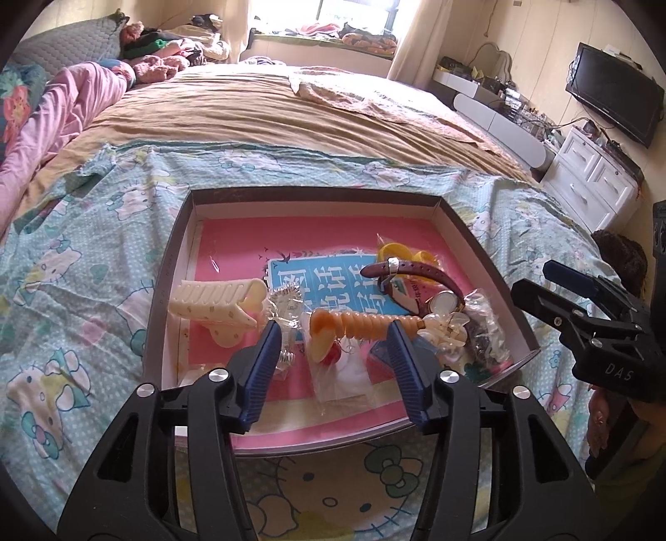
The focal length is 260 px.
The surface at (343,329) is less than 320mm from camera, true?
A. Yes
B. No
A

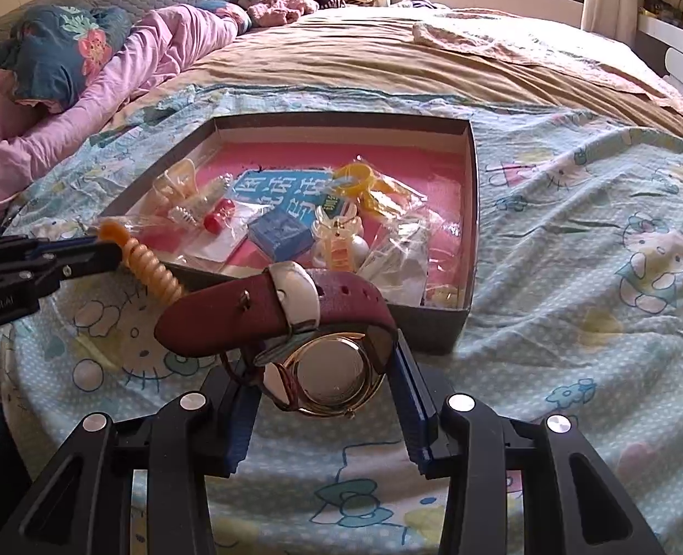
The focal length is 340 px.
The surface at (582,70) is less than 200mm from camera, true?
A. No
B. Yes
A

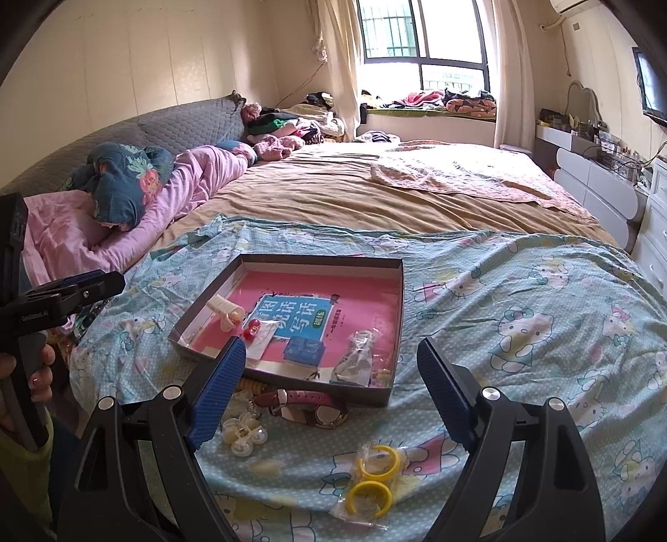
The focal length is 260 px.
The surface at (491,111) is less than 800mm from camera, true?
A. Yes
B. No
B

